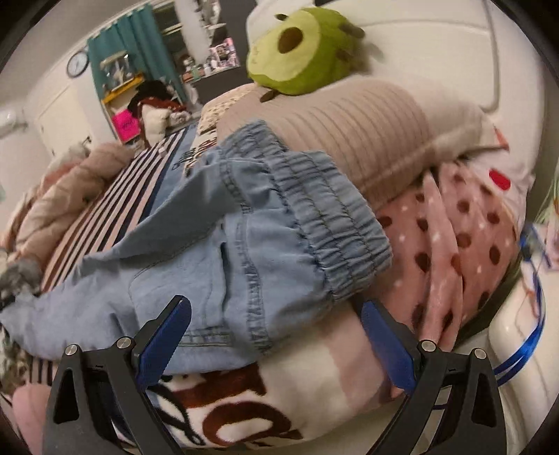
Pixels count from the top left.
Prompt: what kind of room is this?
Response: a bedroom

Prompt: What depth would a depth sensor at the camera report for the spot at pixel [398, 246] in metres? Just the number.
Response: 0.167

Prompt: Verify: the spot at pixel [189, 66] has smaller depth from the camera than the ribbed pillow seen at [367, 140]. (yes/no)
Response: no

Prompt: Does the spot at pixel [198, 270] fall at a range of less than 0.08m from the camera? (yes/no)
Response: no

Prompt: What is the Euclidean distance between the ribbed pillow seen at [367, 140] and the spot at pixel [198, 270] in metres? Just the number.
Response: 0.204

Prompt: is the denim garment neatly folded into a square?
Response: no, it's crumpled

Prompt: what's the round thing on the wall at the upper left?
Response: a wall clock

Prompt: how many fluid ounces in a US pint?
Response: 16 fluid ounces

